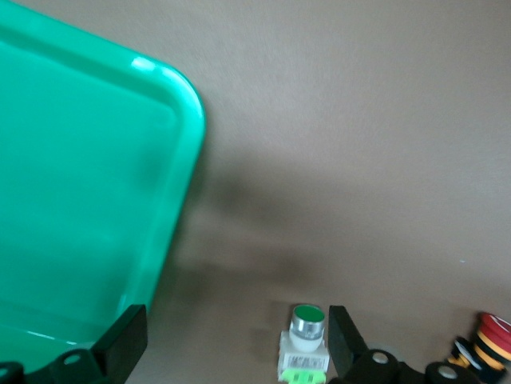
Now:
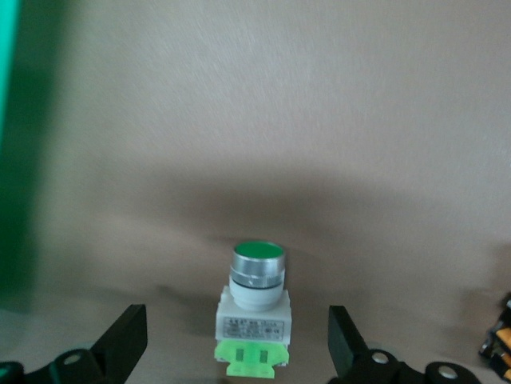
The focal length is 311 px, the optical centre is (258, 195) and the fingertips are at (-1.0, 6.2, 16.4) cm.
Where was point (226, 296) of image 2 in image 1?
[285, 339]
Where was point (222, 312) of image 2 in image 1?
[287, 352]
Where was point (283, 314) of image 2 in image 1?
[323, 353]
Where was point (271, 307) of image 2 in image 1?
[316, 349]
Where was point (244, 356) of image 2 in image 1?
[299, 377]
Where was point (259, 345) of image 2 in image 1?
[308, 371]
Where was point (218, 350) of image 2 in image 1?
[283, 374]
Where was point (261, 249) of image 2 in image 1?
[310, 312]
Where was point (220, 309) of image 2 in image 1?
[284, 349]
